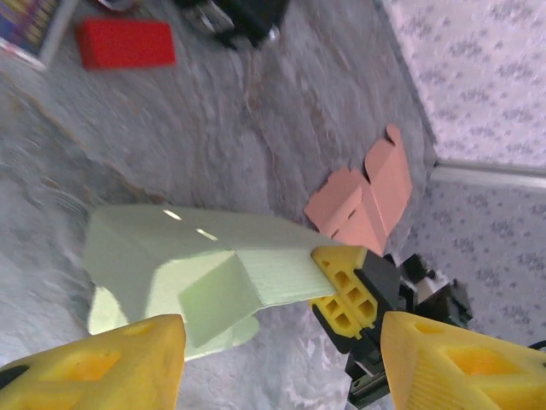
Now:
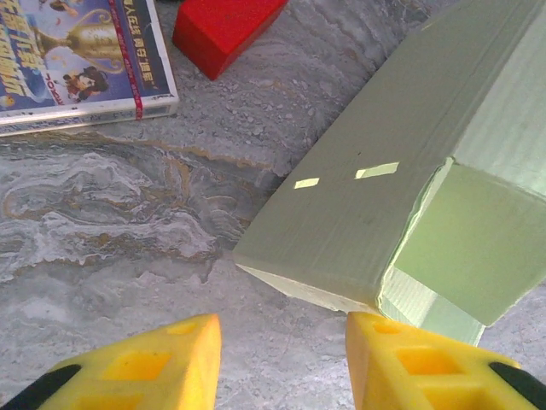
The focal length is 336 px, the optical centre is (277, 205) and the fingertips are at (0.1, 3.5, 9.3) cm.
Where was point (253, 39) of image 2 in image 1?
[131, 67]
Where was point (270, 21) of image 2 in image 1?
[150, 66]
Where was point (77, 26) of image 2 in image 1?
out of view
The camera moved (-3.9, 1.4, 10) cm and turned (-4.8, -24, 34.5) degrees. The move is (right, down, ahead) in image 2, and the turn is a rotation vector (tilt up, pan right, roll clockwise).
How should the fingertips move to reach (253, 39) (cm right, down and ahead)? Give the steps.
Match in image 1: (131, 67)
Lens distortion: small
Corrected for the turn = (131, 67) rotated by (4.8, 24, -34.5) degrees = (217, 113)
Disparity in y = 113 - 39 = 74 px
Pixels from centre = 113 - 205 = -92 px
Depth = (focal length * move down - pixels from centre * move ahead) / disparity = (336 * 1.4 - (-92) * 10) / 74 = (470.4 - (-920)) / 74 = 1390.4 / 74 = 18.8 cm
Right of the camera = (x - centre x) * depth / focal length = (253 - 277) * 18.8 / 336 = -1.3 cm
Down from the camera = (y - centre y) * depth / focal length = (39 - 205) * 18.8 / 336 = -9.3 cm
From the fingertips = (right, down, depth) - fingertips = (-1.3, -9.3, 18.8) - (0.1, 3.5, 9.3) = (-1.4, -12.8, 9.5) cm
Between the fingers? no
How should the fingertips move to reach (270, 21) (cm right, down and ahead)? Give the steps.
Match in image 1: (150, 66)
Lens distortion: small
Corrected for the turn = (150, 66) rotated by (4.8, 24, -34.5) degrees = (228, 101)
Disparity in y = 101 - 21 = 80 px
Pixels from centre = 101 - 205 = -104 px
Depth = (focal length * move down - pixels from centre * move ahead) / disparity = (336 * 1.4 - (-104) * 10) / 80 = (470.4 - (-1040)) / 80 = 1510.4 / 80 = 18.9 cm
Right of the camera = (x - centre x) * depth / focal length = (270 - 277) * 18.9 / 336 = -0.4 cm
Down from the camera = (y - centre y) * depth / focal length = (21 - 205) * 18.9 / 336 = -10.3 cm
From the fingertips = (right, down, depth) - fingertips = (-0.4, -10.3, 18.9) - (0.1, 3.5, 9.3) = (-0.5, -13.8, 9.6) cm
Between the fingers? no
